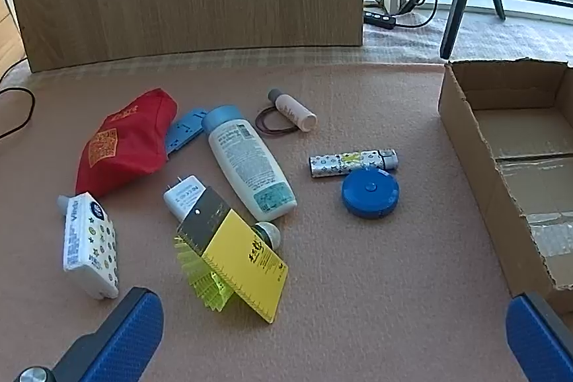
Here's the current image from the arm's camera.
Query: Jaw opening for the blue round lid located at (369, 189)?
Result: The physical width of the blue round lid located at (369, 189) comes out to 0.048 m.
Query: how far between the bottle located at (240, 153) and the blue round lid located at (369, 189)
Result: The estimated distance from the blue round lid located at (369, 189) to the bottle located at (240, 153) is 0.118 m.
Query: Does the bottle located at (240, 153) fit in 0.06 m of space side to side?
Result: yes
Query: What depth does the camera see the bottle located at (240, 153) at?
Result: The bottle located at (240, 153) lies at roughly 0.359 m from the camera.
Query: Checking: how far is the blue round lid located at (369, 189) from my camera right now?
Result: The blue round lid located at (369, 189) appears at a camera distance of 0.347 m.
